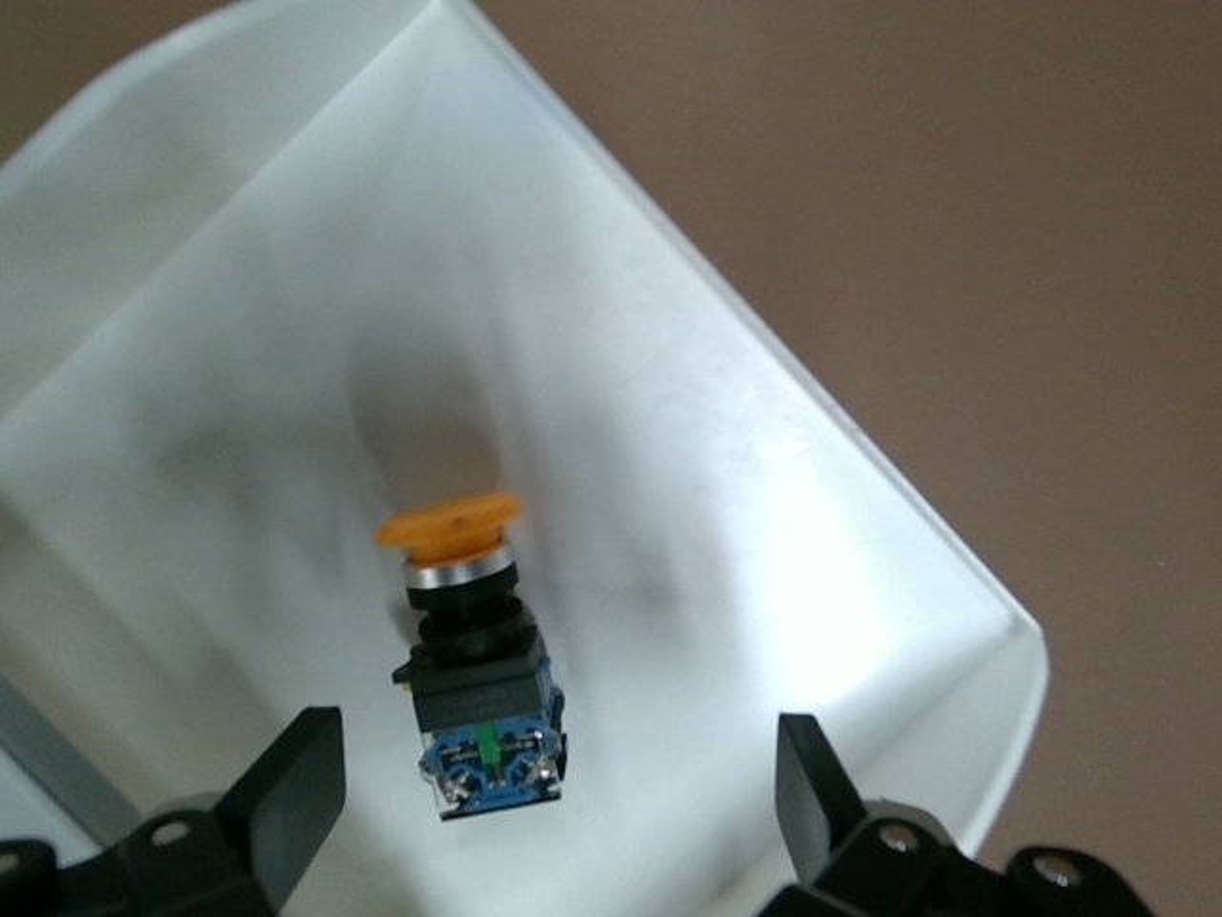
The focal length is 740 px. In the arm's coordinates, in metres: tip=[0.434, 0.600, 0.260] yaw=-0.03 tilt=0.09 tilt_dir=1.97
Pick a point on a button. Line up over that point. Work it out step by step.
Button: at (468, 652)
Where the gripper would land: (582, 668)
Error right in the picture ≈ -0.025 m
Error up in the picture ≈ 0.012 m
Picture right, in the arm's axes = (cos(yaw), sin(yaw)) = (cos(-0.03), sin(-0.03)) = (1.000, -0.030)
Picture up, in the arm's axes = (-sin(yaw), cos(yaw)) = (0.030, 1.000)
Move = error right × picture right + error up × picture up = -0.025 × (1.000, -0.030) + 0.012 × (0.030, 1.000) = (-0.025, 0.013) m
New position = tip + move = (0.434, 0.600) + (-0.025, 0.013) = (0.409, 0.613) m
Distance to move = √((-0.025)² + 0.013²) = 0.028 m
Lined up already (within 0.02 m)? 0.028 ≥ 0.02, so no
